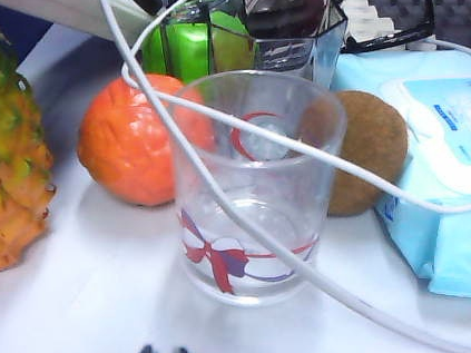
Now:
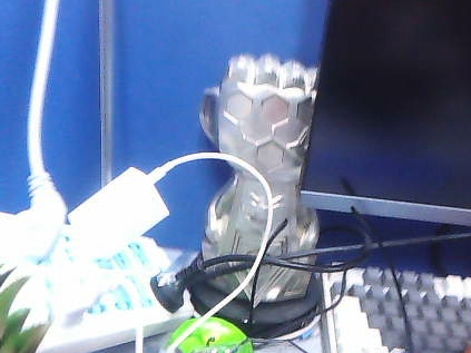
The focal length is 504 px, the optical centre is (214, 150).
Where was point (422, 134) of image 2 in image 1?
out of view
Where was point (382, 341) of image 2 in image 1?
[395, 26]
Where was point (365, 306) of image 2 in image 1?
[374, 0]
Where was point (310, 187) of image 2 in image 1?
out of view
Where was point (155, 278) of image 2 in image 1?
out of view
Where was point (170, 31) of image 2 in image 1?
out of view
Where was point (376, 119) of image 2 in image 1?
out of view
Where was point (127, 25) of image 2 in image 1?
out of view
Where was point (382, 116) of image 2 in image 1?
out of view
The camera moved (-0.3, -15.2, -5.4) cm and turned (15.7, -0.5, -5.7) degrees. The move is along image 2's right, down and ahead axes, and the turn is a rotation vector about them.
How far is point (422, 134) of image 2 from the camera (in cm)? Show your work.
Same point in image 1: out of view, so can't triangulate
Estimated depth ≈ 41.3 cm
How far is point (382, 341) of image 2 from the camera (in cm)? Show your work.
Same point in image 1: (395, 26)
Lens distortion: small
Corrected for the turn = (395, 26) rotated by (-15.7, 0.5, 5.7) degrees = (400, 184)
Disparity in y = 184 - 341 = -157 px
Pixels from centre = 184 - 150 = 34 px
Depth = (focal length × move down - pixels from centre × move ahead) / disparity = (504 × (-15.2) - 34 × (-5.4)) / (-157) = (-7660.8 - (-183.6)) / (-157) = -7477.2 / (-157) = 47.6 cm
